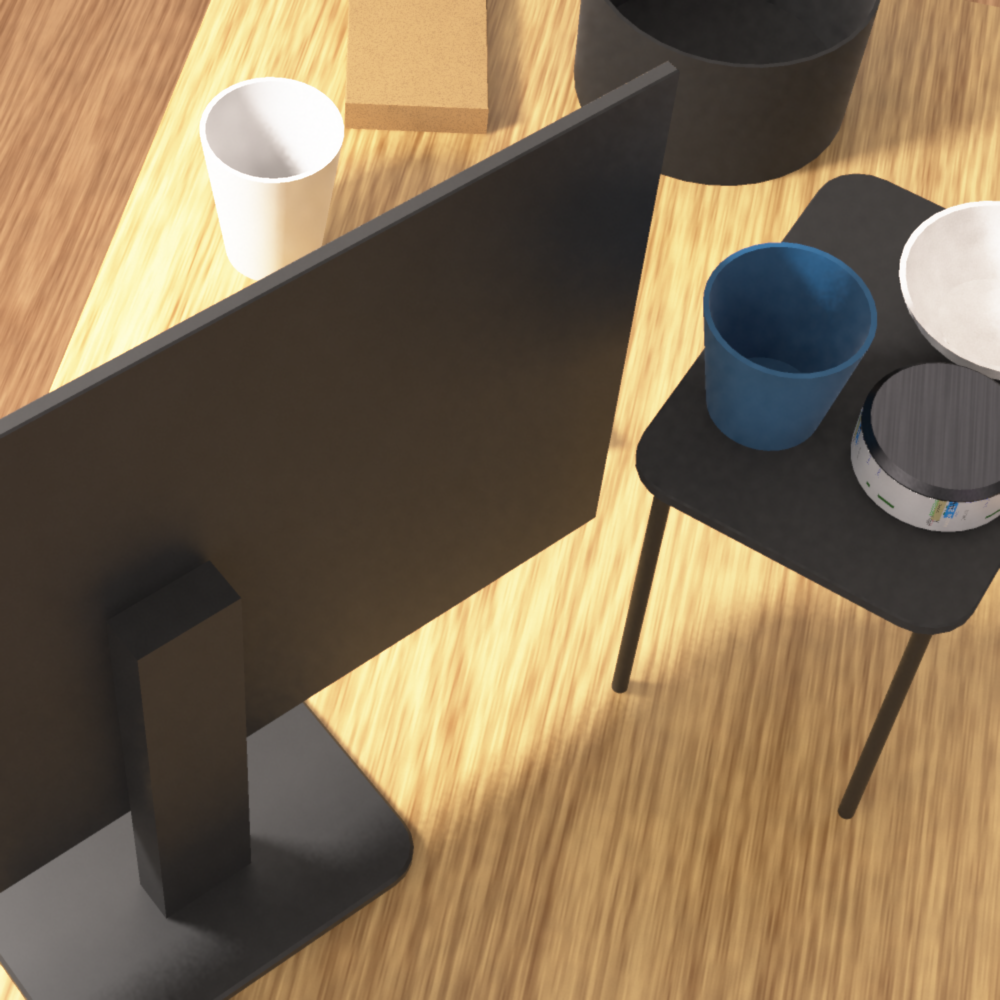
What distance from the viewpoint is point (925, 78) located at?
1.65 m

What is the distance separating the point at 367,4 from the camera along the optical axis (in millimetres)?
1610

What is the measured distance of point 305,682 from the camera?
120.0 centimetres

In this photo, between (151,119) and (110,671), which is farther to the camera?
(151,119)

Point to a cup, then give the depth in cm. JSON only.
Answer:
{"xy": [271, 147], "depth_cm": 148.5}

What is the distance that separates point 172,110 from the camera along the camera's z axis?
1575 millimetres

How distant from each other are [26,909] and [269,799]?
5.64 inches

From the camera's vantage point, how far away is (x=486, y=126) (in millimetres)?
1577

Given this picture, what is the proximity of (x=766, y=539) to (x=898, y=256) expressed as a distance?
204 millimetres

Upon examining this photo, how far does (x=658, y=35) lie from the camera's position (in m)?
1.65

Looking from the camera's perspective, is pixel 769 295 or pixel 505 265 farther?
pixel 769 295

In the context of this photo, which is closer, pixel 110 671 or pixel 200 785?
pixel 110 671

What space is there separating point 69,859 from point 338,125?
483mm

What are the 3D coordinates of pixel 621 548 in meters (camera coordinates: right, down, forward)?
(0.074, 0.029, 1.397)

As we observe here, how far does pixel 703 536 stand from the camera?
1406 mm

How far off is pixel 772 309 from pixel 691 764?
0.29 meters

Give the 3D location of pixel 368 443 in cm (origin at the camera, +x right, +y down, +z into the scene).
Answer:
(-6.1, -2.6, 106.3)

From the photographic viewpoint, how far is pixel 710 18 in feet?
5.44
